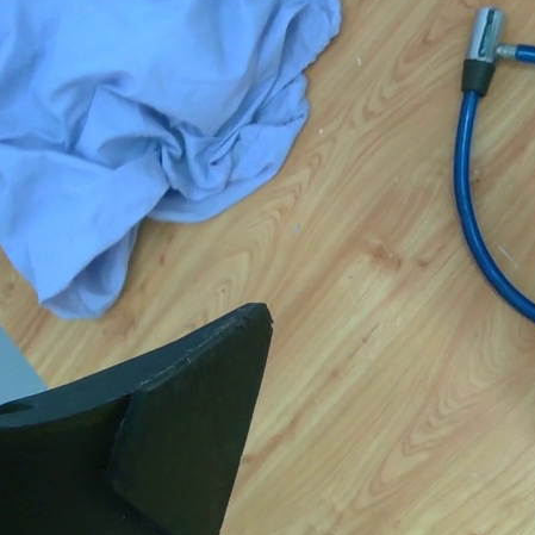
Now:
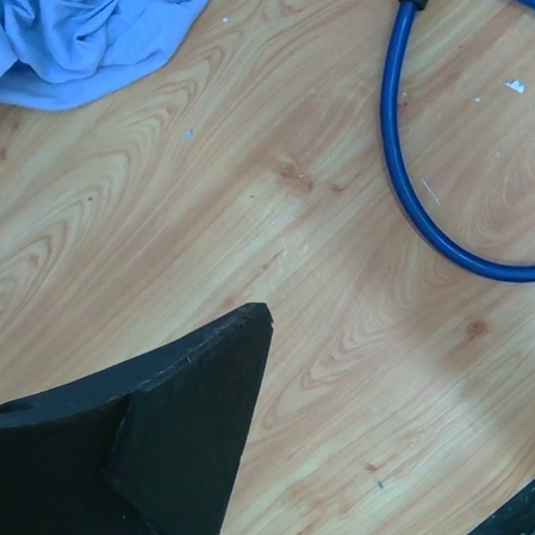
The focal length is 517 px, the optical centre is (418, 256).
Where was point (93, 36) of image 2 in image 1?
[222, 160]
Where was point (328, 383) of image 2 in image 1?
[427, 449]
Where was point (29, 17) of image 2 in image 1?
[178, 153]
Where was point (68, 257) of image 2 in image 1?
hidden
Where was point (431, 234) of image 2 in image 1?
[512, 298]
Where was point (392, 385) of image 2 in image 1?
[489, 450]
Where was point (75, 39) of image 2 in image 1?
[209, 165]
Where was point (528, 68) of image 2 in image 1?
out of view
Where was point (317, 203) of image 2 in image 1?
[406, 278]
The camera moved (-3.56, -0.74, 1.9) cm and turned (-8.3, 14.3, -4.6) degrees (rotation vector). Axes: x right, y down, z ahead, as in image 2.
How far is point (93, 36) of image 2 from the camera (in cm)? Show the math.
Match in image 1: (222, 160)
Lens distortion: too large to triangulate
Depth by eye: about 33.2 cm
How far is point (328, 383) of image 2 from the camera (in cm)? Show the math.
Match in image 1: (427, 449)
Lens distortion: small
Without the rotation = (427, 449) rotated by (8.3, -14.3, 4.6) degrees = (286, 367)
Shift in x = 286 - 328 = -42 px
Pixels from centre = 286 - 418 = -132 px
Depth = (focal length * move right - pixels from centre * move ahead) / shift = (517 * (-3.56) - (-132) * 1.9) / (-42) = (-1840.52 - (-250.8)) / (-42) = -1589.72 / (-42) = 37.9 cm
